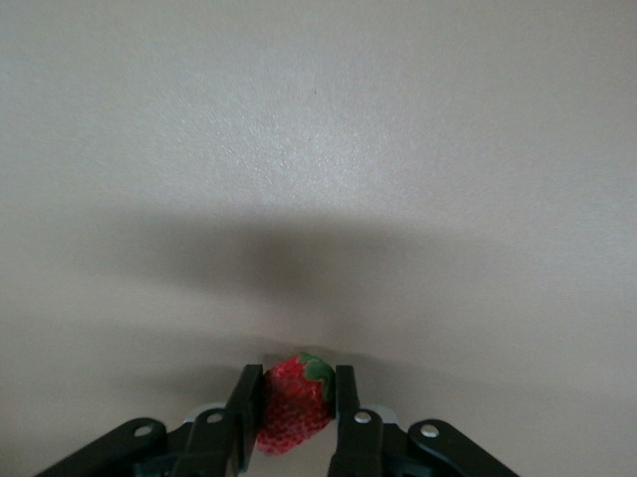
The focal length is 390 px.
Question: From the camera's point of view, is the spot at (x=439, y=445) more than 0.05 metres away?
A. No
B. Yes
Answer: B

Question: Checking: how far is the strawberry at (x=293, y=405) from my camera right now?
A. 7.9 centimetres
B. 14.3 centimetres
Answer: B

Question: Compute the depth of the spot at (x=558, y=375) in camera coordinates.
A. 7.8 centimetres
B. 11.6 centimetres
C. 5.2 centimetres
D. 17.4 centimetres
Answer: D

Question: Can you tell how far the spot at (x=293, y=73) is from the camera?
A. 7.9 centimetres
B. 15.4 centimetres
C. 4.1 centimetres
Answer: B

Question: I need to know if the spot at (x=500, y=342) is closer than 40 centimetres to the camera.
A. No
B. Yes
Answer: B

